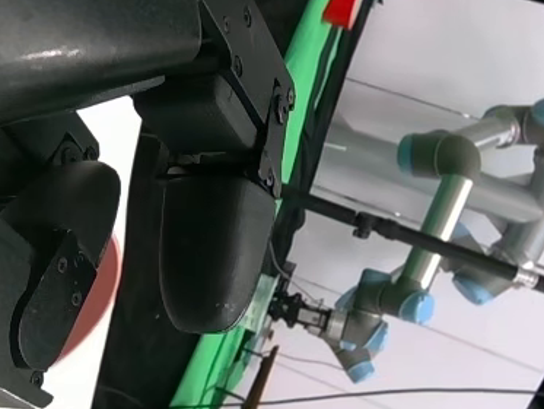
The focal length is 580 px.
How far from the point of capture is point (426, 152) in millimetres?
1563

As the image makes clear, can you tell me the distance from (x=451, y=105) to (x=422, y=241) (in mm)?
1400

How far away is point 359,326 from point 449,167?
0.461 meters

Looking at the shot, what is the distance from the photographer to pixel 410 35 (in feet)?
6.952

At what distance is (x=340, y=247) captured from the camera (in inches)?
82.98

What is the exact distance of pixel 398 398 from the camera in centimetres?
233.9

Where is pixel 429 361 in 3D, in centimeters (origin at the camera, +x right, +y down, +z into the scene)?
(59.9, 60.3, 227.7)

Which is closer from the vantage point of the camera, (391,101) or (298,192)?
(298,192)

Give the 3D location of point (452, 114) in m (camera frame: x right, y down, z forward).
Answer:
(0.650, -0.325, 2.170)

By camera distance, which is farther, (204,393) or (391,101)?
(391,101)

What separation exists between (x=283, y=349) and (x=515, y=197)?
105.2cm

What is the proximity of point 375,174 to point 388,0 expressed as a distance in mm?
646

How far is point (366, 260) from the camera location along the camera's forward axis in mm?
2097

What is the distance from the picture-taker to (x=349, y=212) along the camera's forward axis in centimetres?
88.6

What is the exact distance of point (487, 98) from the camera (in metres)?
2.133

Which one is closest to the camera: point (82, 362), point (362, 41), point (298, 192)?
point (82, 362)

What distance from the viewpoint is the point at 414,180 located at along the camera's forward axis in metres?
1.908

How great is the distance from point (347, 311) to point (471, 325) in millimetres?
991

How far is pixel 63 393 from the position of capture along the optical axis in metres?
0.611

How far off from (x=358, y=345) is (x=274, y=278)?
34.0 centimetres

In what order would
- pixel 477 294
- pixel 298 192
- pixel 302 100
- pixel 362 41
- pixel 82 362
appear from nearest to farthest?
pixel 82 362
pixel 298 192
pixel 302 100
pixel 477 294
pixel 362 41

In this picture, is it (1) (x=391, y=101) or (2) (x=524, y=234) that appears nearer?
(2) (x=524, y=234)

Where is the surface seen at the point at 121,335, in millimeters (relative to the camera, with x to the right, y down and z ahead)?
(-265, 231, 996)
